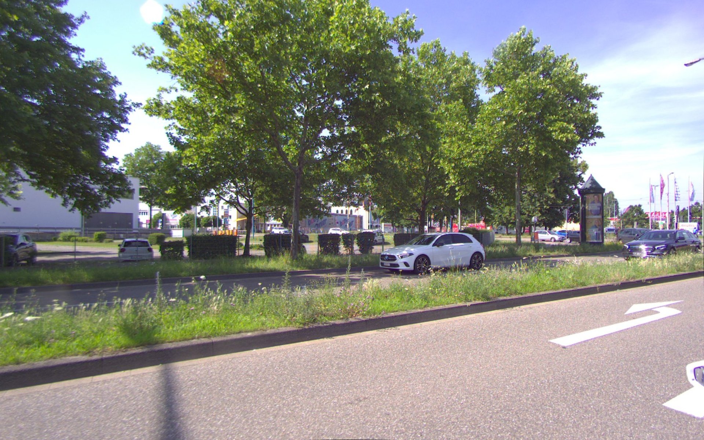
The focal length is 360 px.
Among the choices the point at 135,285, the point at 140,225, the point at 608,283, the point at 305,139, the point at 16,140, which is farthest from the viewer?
the point at 140,225

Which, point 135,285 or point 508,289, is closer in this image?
point 508,289

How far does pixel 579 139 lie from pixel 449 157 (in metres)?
8.68

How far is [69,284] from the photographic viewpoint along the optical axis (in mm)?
9648

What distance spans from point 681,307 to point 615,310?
146 centimetres

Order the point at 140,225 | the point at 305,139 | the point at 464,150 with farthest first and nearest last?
1. the point at 140,225
2. the point at 464,150
3. the point at 305,139

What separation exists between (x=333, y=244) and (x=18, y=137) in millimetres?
16296

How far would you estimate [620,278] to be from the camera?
8.71 meters

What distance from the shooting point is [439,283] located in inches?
257

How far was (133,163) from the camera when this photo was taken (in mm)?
71258

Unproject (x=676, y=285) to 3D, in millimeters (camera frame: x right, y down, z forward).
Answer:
(7710, 1456, 8652)

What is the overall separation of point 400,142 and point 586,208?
63.8 ft

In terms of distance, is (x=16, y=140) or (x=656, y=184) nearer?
(x=16, y=140)

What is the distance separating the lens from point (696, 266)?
11364mm

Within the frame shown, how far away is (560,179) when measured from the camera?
249 feet

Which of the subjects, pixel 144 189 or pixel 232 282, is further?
pixel 144 189

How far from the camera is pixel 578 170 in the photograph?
79.4 m

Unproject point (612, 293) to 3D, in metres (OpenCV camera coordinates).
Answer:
(5.39, 1.42, 7.57)

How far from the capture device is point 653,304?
6.53 meters

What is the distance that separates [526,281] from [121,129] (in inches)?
952

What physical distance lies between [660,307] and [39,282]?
13916 mm

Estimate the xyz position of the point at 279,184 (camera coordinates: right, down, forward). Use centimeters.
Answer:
(-464, -230, 2239)

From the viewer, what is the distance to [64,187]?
20.9 metres
